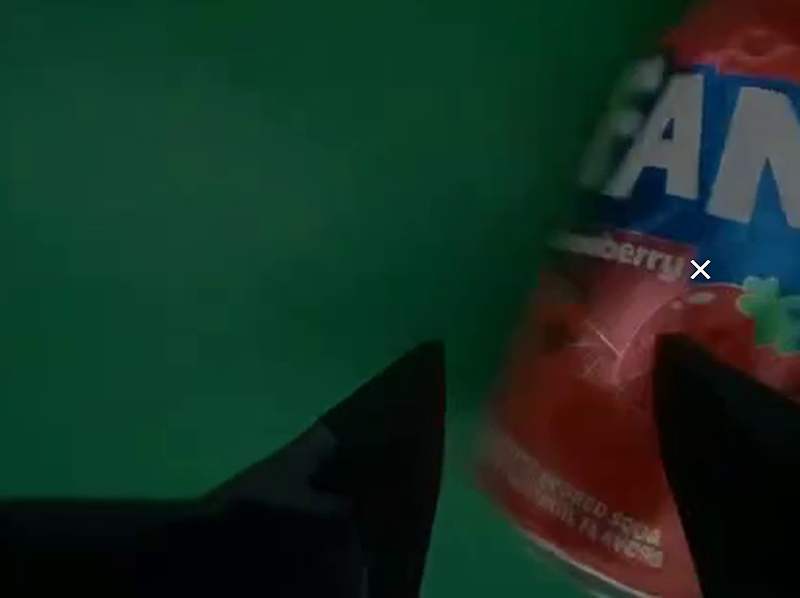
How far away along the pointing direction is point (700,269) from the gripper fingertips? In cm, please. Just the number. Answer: 1.1
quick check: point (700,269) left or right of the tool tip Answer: right
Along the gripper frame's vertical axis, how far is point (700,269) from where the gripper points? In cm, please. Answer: 1.3 up
